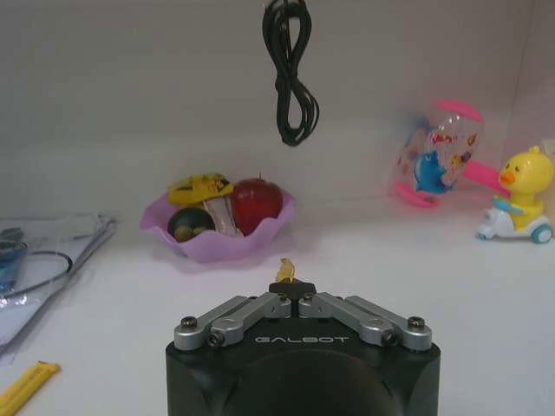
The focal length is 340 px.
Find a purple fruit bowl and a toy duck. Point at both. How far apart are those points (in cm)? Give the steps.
Purple fruit bowl: pixel (211, 246), depth ≈ 40.8 cm
Toy duck: pixel (526, 173), depth ≈ 41.8 cm
Offset across the image ≈ 39.8 cm
Depth offset = 41.8 - 40.8 = 1.0 cm
Distance = √(offset across the image² + depth offset²) = √(39.8² + 1.0²) = 39.8 cm
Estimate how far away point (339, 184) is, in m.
0.62
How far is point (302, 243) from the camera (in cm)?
48.2
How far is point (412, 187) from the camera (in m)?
0.57
